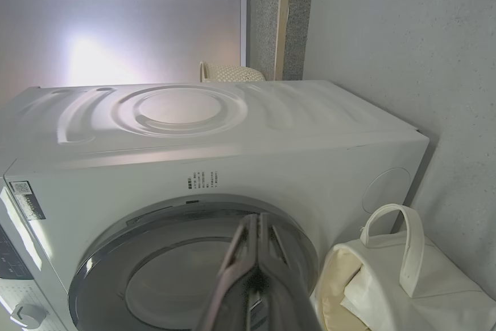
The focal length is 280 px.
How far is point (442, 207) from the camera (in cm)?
49.8
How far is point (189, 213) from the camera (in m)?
0.40
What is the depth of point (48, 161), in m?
0.36
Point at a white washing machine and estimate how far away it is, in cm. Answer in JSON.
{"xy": [90, 195], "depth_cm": 36.7}
